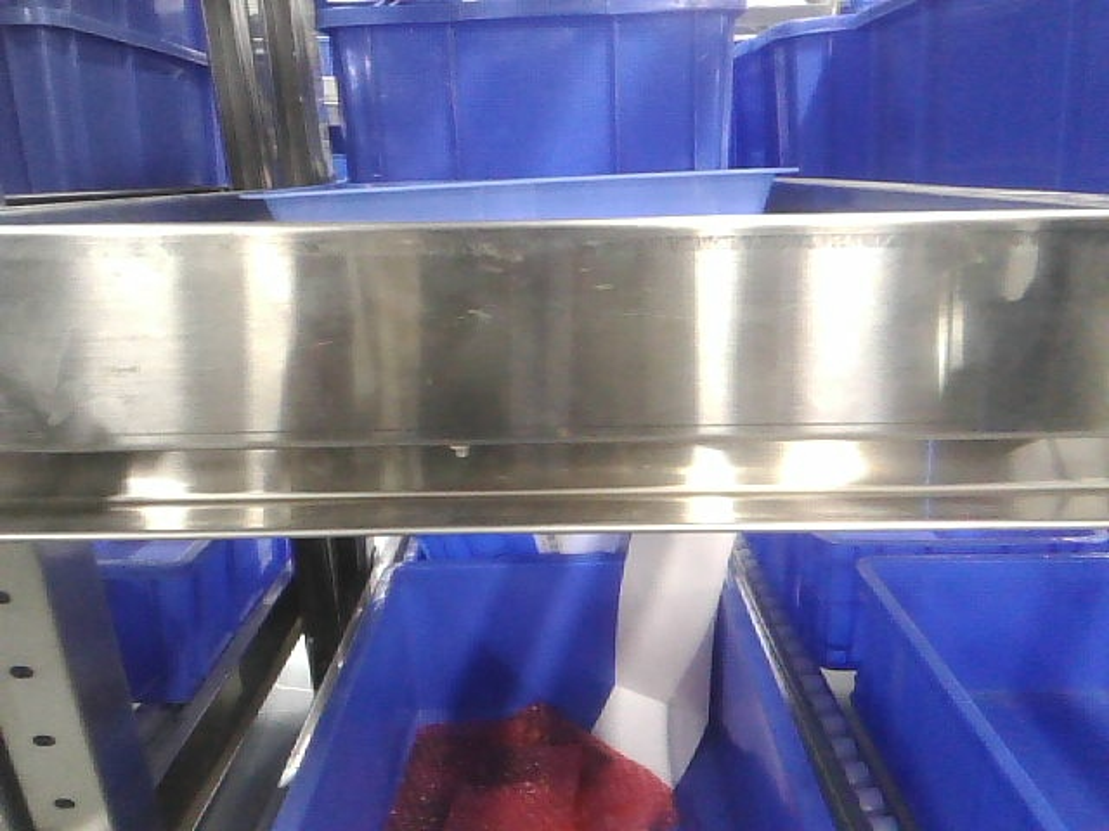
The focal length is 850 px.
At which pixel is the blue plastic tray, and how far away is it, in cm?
(669, 194), 49.1 cm
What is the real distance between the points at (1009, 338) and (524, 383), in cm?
14.8
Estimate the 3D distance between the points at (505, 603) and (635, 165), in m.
0.456
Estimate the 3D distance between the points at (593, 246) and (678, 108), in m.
0.526
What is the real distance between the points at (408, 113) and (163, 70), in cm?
37.3
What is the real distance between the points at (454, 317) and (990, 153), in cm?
48.5
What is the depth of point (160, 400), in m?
0.262
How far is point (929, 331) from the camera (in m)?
0.257
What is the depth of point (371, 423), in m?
0.264
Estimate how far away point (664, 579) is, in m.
0.848
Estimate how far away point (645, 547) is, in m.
0.862
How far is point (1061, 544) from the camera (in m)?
0.939
